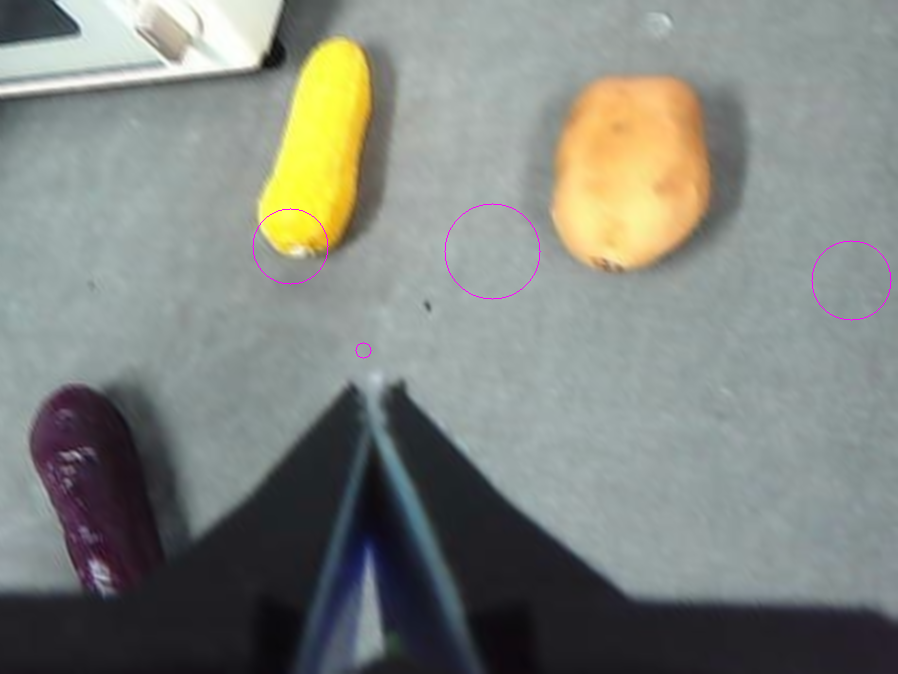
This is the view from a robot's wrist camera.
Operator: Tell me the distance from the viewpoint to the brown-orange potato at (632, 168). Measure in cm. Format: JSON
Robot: {"result_cm": 39.2}
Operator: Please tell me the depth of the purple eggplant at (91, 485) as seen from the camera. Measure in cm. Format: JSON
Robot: {"result_cm": 45.0}
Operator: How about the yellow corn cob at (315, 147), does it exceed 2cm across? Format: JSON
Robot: {"result": true}
